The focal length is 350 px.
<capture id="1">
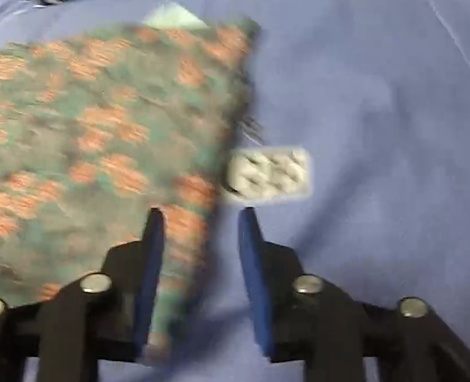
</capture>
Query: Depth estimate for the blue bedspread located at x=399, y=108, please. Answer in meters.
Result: 0.237 meters
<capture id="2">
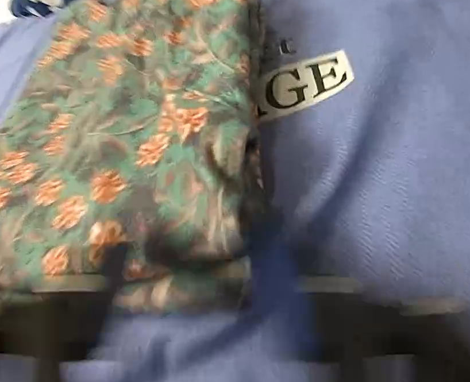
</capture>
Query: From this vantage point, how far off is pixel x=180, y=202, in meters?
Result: 0.142 meters
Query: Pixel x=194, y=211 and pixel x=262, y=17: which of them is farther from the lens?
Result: Pixel x=262, y=17
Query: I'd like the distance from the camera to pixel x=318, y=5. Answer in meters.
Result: 0.218 meters
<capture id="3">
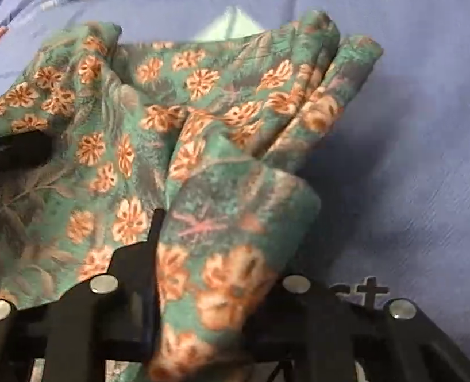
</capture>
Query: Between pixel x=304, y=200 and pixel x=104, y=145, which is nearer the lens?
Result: Pixel x=304, y=200
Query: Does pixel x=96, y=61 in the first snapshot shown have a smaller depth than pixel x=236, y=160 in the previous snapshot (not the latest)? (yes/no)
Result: No
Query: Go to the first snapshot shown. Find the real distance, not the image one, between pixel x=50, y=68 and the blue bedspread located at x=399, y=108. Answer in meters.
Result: 0.344 meters
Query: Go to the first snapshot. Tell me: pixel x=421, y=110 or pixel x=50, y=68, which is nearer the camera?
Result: Pixel x=421, y=110
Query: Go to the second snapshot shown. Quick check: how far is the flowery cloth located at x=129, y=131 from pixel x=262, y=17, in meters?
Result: 0.128 meters
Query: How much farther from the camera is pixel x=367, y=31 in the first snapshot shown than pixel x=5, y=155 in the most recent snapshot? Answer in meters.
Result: 0.138 meters
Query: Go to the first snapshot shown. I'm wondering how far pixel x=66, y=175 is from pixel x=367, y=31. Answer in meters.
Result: 0.291 meters
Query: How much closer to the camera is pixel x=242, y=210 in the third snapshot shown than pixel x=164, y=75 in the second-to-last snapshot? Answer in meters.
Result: 0.116 meters
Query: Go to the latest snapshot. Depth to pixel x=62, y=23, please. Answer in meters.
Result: 0.340 meters
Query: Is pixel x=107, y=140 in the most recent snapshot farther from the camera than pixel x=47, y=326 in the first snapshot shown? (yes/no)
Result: Yes
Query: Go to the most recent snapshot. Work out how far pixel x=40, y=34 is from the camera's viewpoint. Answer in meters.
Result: 0.342 meters
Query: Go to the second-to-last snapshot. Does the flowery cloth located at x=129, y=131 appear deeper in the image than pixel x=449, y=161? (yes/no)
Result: Yes
